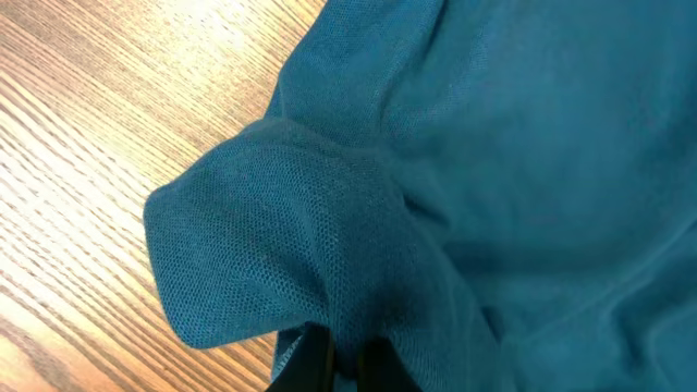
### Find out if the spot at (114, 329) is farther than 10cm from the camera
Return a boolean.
True

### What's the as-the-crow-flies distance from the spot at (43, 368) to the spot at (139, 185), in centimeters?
Just about 12.5cm.

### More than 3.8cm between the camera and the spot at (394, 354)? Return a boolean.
True

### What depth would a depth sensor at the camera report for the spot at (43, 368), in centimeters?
Its depth is about 20.6cm.

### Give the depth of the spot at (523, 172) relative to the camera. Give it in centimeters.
Close to 21.6cm.

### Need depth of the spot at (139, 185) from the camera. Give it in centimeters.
The spot at (139, 185) sits about 19.7cm away.

